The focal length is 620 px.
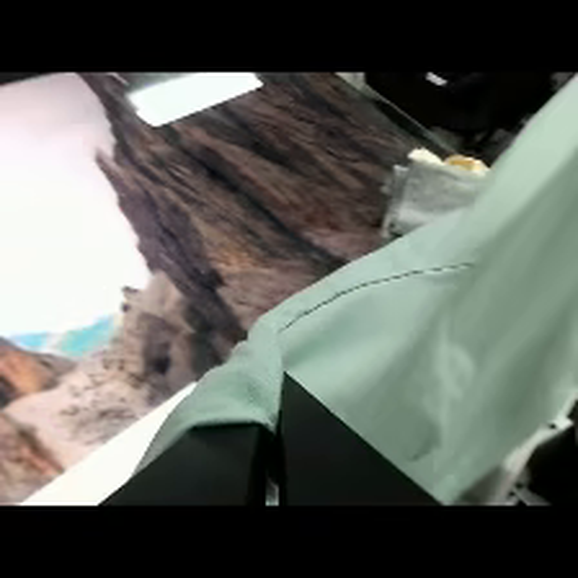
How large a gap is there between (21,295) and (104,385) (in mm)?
156

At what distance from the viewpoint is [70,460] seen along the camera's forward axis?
25.16 inches

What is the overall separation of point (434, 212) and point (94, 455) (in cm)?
67.2

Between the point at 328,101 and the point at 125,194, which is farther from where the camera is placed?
the point at 328,101

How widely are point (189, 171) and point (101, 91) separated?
0.220m

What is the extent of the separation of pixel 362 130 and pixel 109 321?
69.5cm

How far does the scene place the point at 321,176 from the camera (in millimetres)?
1082

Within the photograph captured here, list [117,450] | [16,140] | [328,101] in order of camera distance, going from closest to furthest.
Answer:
[117,450] < [16,140] < [328,101]

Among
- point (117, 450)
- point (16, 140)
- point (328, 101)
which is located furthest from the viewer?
point (328, 101)

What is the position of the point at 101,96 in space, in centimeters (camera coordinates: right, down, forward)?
(-27.9, -33.7, 103.1)

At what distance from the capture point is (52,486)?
0.616 meters

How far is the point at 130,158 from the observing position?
959mm

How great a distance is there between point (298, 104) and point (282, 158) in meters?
0.184

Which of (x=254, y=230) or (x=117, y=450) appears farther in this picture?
(x=254, y=230)

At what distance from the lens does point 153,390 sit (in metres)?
0.721

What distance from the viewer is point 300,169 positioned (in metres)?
1.078

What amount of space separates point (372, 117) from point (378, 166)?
0.517 ft

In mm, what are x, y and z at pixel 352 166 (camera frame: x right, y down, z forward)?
(151, -243, 1133)

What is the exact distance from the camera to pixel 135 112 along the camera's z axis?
1033 mm

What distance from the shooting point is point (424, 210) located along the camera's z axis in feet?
3.390

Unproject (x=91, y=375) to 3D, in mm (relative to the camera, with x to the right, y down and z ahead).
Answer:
(-204, 87, 708)

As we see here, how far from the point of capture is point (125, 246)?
0.846 metres
